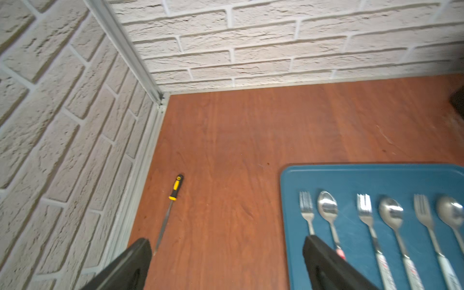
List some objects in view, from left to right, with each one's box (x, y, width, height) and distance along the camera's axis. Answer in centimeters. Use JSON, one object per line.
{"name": "yellow black screwdriver", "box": [153, 174, 31, 82], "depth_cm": 42.1}
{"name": "blue tray", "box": [281, 164, 183, 126], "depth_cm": 35.6}
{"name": "silver fork", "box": [299, 191, 16, 44], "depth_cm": 35.6}
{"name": "silver spoon", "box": [318, 191, 28, 69], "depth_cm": 34.5}
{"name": "silver fork", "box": [357, 194, 39, 96], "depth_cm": 34.3}
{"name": "silver spoon", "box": [379, 198, 45, 92], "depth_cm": 32.9}

